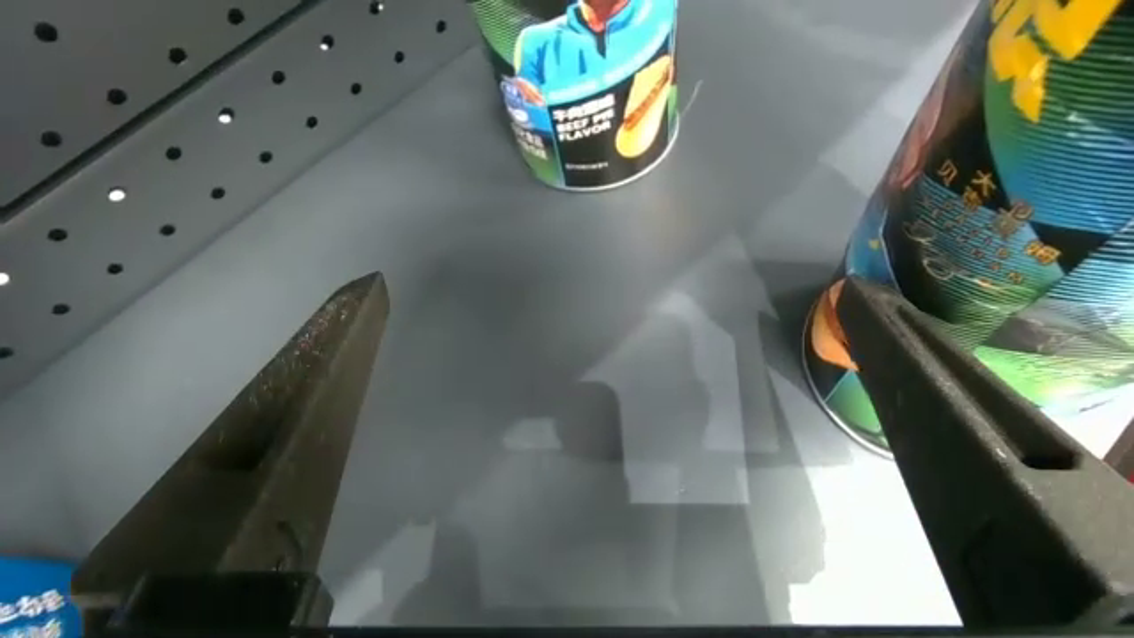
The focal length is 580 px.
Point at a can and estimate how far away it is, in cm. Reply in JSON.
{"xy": [580, 52], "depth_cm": 17.1}
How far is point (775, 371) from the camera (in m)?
0.179
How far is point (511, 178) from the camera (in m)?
0.236
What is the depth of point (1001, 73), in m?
0.081
